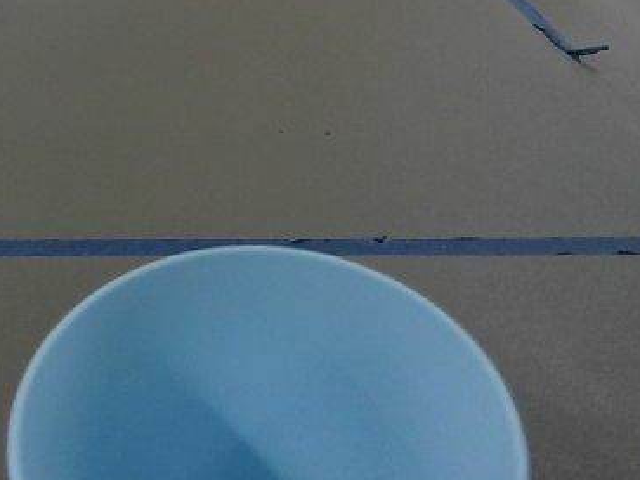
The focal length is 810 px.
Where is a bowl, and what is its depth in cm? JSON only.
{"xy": [243, 411], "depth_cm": 17.0}
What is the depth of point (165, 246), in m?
0.29
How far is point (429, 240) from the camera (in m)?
0.30
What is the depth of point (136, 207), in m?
0.31
